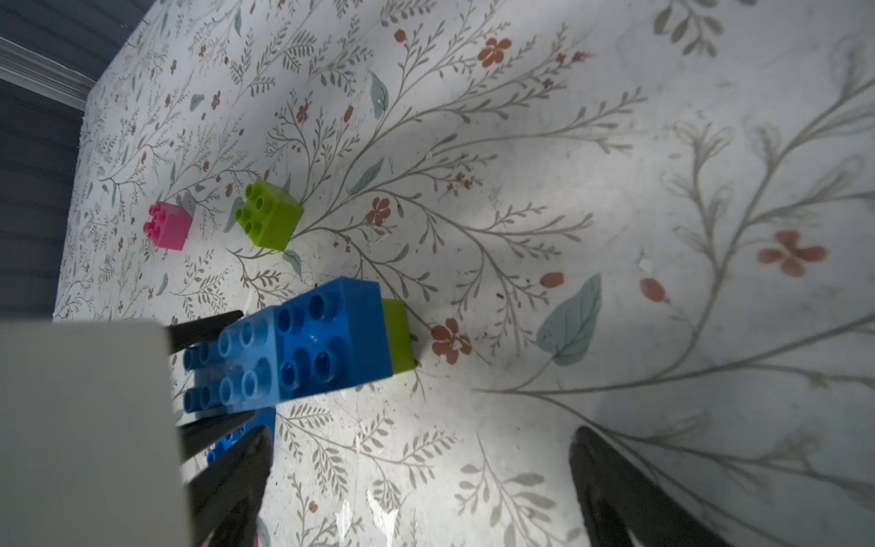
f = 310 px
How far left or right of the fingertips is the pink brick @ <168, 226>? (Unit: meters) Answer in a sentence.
The TCP must translate sideways to align with the pink brick @ <168, 226>, by 0.231 m left.
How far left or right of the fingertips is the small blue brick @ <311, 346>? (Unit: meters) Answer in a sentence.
The TCP must translate sideways to align with the small blue brick @ <311, 346>, by 0.037 m left.
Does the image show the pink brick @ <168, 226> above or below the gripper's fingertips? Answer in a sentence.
In the image, the pink brick @ <168, 226> is above the gripper's fingertips.
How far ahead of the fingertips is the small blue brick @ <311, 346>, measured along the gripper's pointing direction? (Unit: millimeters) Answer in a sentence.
Only counting the approach direction, the small blue brick @ <311, 346> is forward of the fingertip plane by 15 mm.
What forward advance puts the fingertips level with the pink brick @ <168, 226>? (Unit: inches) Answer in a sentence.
In the gripper's forward direction, the gap from the tips to the pink brick @ <168, 226> measures 7.7 in.
